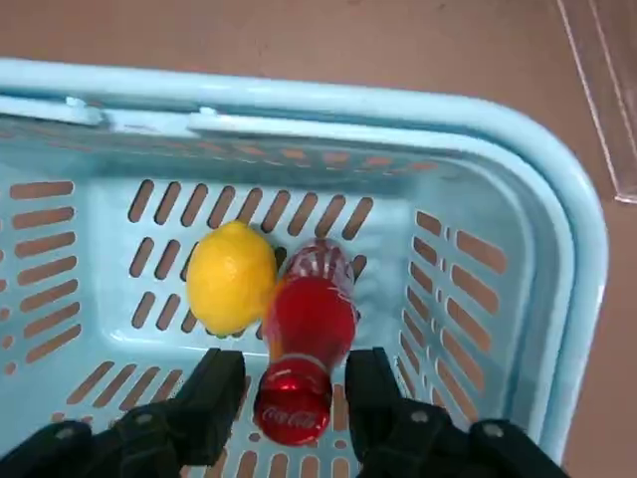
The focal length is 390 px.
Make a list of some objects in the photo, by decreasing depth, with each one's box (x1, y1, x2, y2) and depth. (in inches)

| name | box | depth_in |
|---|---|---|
| clear plastic container | [557, 0, 637, 203] | 10.7 |
| yellow lemon | [186, 221, 277, 335] | 10.2 |
| light blue plastic basket | [0, 59, 607, 477] | 7.3 |

